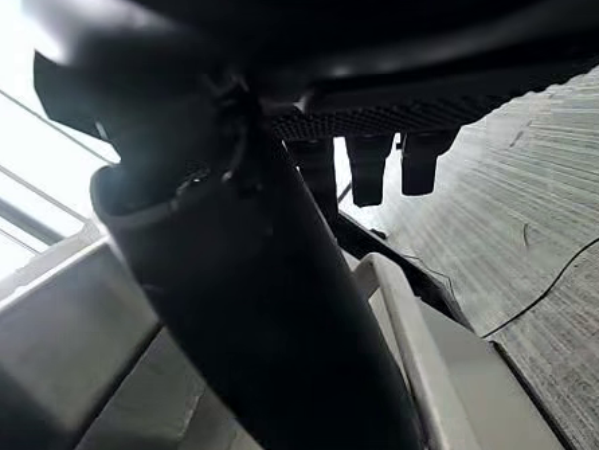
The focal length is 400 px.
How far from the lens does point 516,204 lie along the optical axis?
1015 millimetres

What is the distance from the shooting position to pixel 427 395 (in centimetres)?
9.0

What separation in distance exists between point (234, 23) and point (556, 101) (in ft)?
4.212

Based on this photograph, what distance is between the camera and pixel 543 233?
87.6 centimetres

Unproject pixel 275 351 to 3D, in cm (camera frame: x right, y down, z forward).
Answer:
(-0.4, 2.1, 6.6)

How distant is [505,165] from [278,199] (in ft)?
4.123

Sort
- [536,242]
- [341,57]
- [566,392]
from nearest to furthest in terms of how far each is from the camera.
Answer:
[341,57] → [566,392] → [536,242]

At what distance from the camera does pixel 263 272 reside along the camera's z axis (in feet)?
0.200

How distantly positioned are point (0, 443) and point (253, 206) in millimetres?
150

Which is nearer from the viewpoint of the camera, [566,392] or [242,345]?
[242,345]

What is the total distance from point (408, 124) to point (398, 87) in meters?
0.020

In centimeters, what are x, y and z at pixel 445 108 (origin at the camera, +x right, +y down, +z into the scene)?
(2.3, -1.9, 6.5)

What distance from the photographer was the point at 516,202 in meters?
1.021

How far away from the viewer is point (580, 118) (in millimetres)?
957

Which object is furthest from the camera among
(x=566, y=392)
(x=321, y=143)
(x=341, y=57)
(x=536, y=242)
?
(x=536, y=242)

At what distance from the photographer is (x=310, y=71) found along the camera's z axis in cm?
5.3

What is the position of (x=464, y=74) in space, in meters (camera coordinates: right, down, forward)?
(0.021, -0.019, 0.053)

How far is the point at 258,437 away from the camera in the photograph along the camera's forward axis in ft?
0.238

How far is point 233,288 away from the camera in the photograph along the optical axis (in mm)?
61

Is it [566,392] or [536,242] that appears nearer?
[566,392]

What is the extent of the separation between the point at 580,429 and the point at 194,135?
0.761m

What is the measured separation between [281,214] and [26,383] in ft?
0.520
